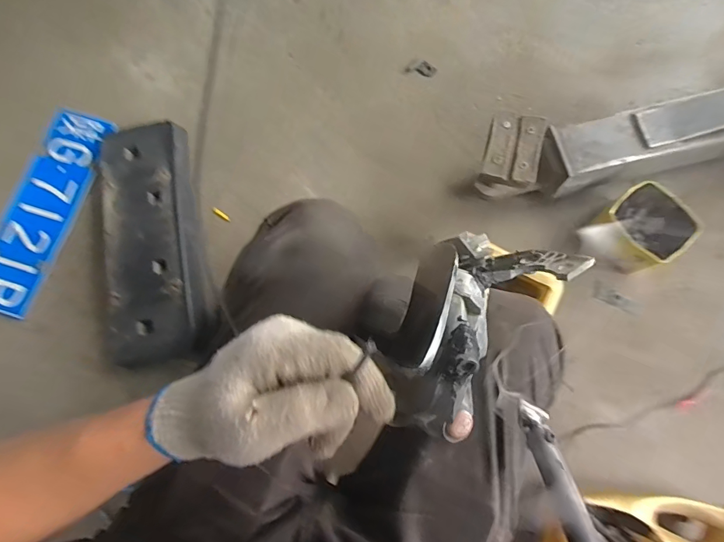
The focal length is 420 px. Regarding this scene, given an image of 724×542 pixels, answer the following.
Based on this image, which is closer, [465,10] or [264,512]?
[264,512]

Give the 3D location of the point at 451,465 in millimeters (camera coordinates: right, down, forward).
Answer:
(74, 162, 350)

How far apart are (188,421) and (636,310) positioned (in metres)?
0.836

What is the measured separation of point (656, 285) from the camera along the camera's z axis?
0.807 m

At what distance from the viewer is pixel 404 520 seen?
0.340 m

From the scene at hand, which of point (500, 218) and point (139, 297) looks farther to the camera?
point (500, 218)

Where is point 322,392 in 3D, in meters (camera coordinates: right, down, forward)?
(-0.020, 0.063, 0.215)

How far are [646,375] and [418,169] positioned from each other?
1.946 ft

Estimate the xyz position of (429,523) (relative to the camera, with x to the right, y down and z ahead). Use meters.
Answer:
(0.055, 0.207, 0.344)

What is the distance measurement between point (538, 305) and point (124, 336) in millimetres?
718

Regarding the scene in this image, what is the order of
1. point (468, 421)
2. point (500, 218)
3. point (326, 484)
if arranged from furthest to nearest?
point (500, 218), point (326, 484), point (468, 421)

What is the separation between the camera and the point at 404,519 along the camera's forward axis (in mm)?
340

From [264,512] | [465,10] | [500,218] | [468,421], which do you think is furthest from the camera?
[465,10]

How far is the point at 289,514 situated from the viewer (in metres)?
0.363

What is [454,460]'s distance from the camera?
35.1cm

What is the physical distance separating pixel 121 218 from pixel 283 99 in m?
0.394

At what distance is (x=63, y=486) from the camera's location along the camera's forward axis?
0.863ft

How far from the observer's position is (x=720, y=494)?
0.759 m

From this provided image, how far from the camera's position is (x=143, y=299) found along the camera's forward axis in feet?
2.474

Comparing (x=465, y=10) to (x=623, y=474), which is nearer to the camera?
(x=623, y=474)

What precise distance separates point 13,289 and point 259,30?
2.440 ft

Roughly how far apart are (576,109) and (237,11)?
78.1 cm

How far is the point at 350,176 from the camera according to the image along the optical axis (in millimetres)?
903
